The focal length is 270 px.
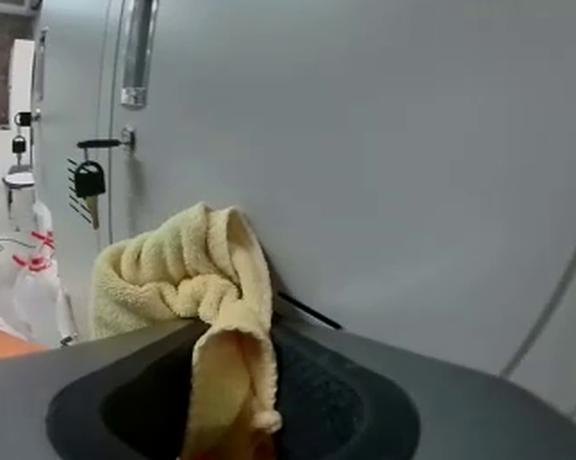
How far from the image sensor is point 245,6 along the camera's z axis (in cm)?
8.6

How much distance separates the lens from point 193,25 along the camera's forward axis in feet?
0.337

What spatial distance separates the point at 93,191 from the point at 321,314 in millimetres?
167

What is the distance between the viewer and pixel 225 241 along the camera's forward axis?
106 millimetres

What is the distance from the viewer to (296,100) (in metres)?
0.087

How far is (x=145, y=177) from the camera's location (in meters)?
0.151

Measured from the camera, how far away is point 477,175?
6.5cm

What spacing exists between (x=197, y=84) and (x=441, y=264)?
0.122m

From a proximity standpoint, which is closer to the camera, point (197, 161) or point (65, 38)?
point (197, 161)

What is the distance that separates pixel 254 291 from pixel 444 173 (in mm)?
76

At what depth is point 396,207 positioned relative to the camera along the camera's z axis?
79 millimetres

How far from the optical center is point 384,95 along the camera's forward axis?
7.2 centimetres

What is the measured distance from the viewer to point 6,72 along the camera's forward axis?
2.262m

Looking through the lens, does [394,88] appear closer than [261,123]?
Yes

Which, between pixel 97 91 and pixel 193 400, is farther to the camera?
pixel 97 91

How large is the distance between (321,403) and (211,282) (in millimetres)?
59

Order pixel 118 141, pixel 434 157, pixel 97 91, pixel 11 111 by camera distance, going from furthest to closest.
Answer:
pixel 11 111, pixel 97 91, pixel 118 141, pixel 434 157

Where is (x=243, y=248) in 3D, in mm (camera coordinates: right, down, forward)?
(-18, 8, 108)

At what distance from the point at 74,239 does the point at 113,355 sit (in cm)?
28.3

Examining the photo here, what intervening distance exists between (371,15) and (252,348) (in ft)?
0.382

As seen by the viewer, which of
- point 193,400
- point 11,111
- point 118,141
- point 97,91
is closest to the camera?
point 193,400

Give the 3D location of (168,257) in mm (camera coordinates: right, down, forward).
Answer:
(-51, 13, 109)

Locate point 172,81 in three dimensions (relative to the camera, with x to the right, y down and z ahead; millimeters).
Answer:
(-60, -79, 120)
